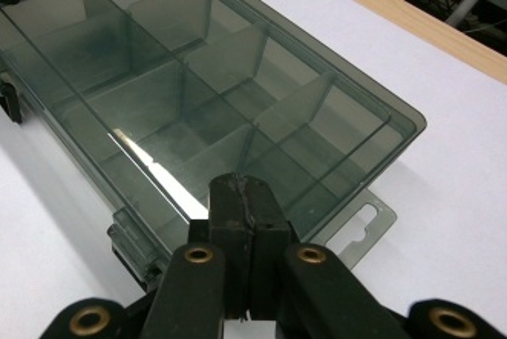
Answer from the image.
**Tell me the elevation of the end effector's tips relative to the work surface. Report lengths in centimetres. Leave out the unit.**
5.0

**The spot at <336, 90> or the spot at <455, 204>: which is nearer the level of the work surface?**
spot at <455, 204>

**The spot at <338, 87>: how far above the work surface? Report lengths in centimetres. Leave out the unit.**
3.4

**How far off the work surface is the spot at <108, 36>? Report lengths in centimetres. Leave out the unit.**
2.9

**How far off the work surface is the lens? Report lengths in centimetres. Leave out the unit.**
14.8

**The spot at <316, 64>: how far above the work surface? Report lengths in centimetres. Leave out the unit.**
3.6

